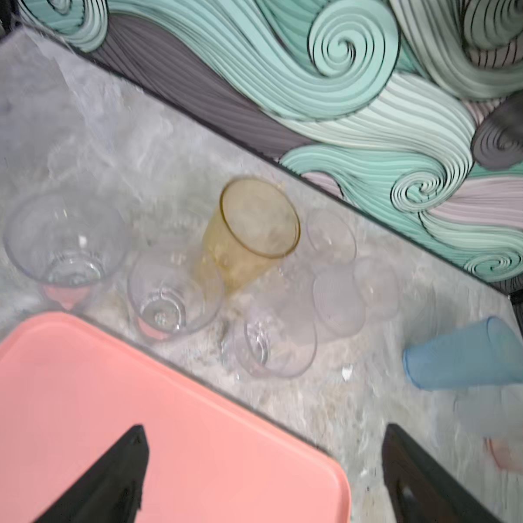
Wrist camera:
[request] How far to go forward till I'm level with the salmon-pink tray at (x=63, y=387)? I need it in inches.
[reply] Approx. 5 inches.
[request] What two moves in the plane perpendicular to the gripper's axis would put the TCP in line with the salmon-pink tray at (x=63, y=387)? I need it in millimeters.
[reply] Left: 181 millimeters, down: 122 millimeters.
